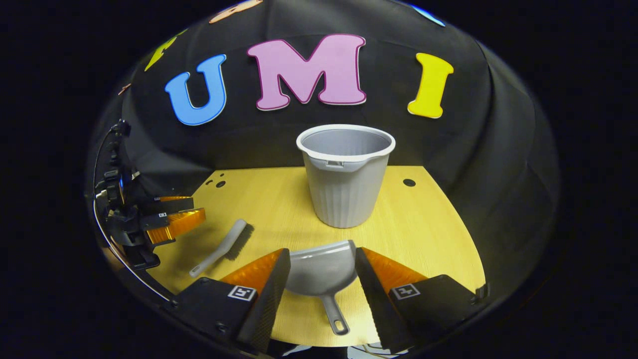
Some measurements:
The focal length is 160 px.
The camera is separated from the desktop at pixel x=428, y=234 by 35 cm.
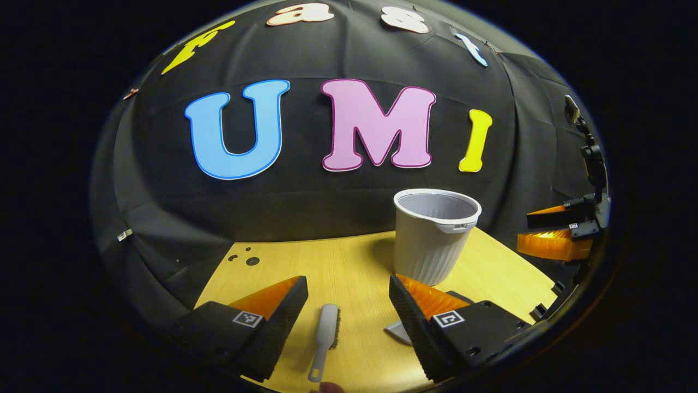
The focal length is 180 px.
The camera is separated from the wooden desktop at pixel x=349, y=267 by 51 cm.
